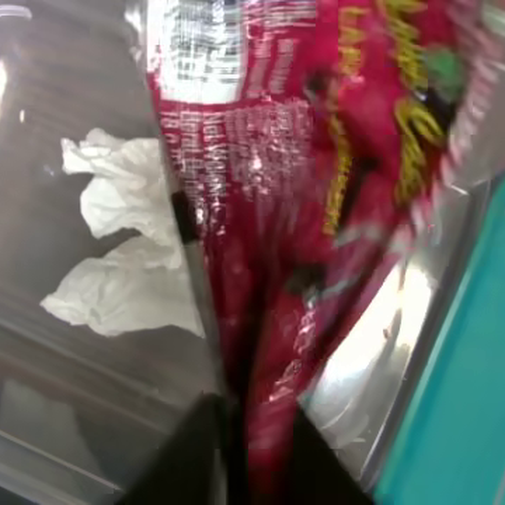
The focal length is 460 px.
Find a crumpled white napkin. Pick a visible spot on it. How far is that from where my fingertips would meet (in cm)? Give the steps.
Where the fingertips would meet: pixel (244, 415), depth ~ 9.5 cm
Crumpled white napkin: pixel (129, 253), depth ~ 21.2 cm
Forward = object depth - fingertip depth = 21.2 - 9.5 = 11.7 cm
Right of the fingertips ~ -5.5 cm
Down from the fingertips ~ -3.4 cm
Distance = sqrt(forward**2 + right**2 + down**2) = sqrt(11.7**2 + (-5.5)**2 + (-3.4)**2) = 13.4 cm
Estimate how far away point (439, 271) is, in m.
0.23
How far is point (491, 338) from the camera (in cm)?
22.7
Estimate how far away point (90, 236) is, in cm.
23.0
